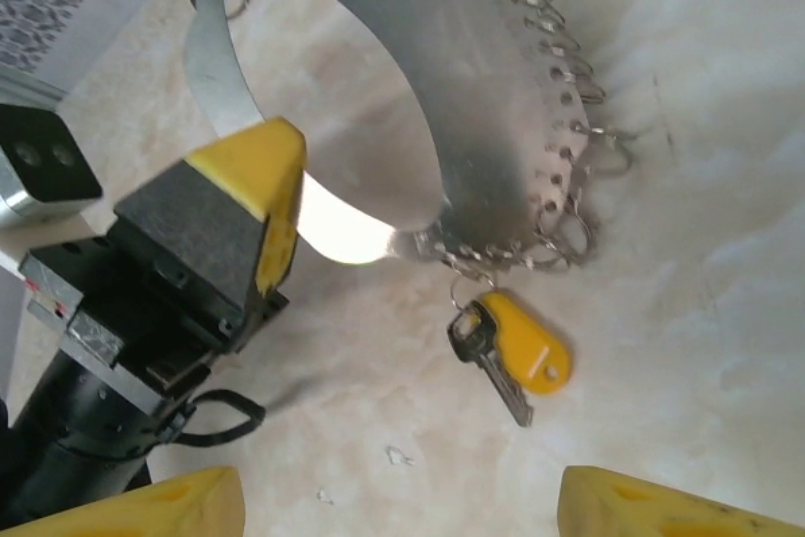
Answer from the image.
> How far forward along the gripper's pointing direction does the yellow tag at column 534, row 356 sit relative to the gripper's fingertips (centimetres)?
9.5 centimetres.
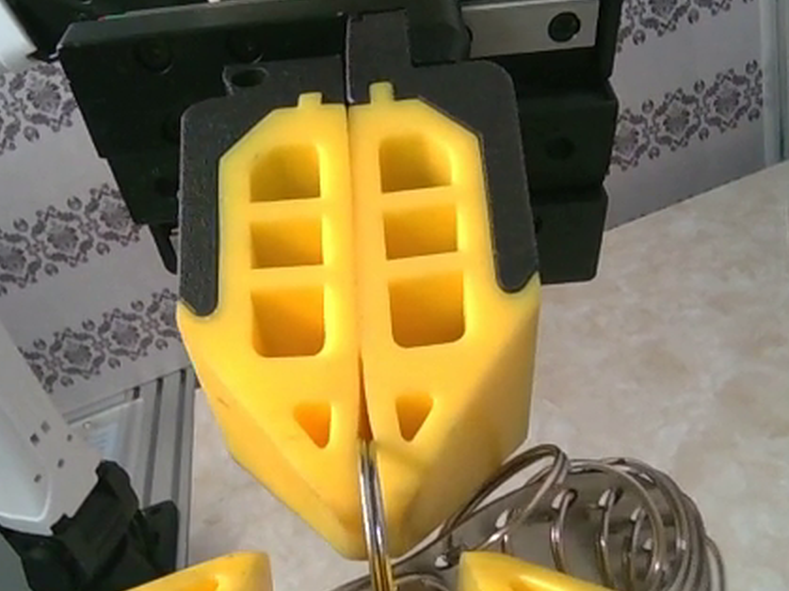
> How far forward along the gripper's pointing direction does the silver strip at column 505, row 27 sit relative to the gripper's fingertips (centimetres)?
8.1 centimetres.
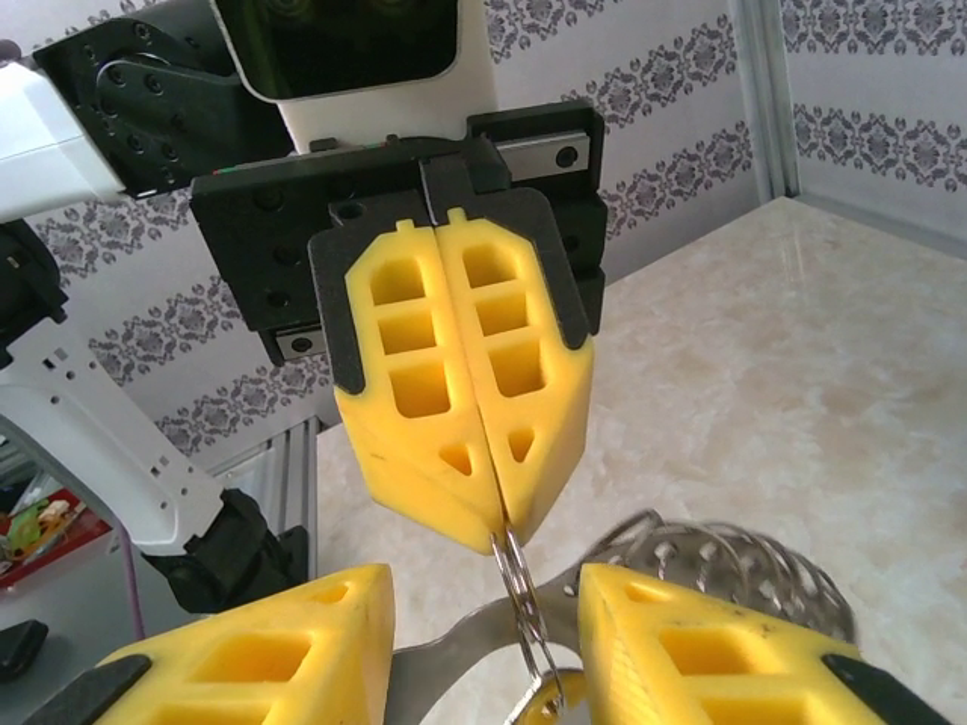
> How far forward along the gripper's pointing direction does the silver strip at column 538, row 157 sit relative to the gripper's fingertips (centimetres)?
9.3 centimetres.
